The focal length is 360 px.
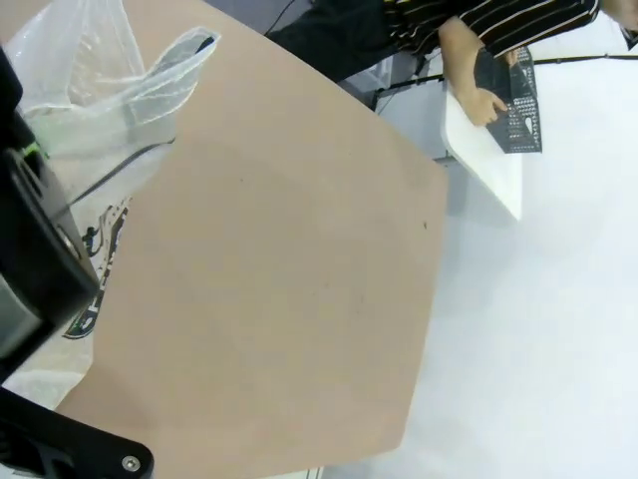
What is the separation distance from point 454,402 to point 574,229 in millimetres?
238

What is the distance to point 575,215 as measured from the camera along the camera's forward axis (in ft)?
1.07

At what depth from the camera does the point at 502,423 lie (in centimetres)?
34.9

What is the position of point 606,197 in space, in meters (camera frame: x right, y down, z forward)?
(0.324, -0.056, 0.314)

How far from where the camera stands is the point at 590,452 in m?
0.31

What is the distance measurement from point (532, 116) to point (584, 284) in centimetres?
19.7

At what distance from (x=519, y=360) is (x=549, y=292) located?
0.269 feet

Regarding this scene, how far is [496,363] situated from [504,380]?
24mm

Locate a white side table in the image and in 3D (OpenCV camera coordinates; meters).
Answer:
[489, 160], at (0.180, -0.091, 0.346)

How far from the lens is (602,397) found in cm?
31.1

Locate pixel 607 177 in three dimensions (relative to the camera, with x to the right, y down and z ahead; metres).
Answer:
(0.327, -0.079, 0.312)

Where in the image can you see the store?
(523, 100)

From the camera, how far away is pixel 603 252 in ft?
1.04

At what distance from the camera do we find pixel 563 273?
0.33 meters

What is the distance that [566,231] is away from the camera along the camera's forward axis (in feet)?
1.08

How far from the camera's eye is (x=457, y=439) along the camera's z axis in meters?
0.36
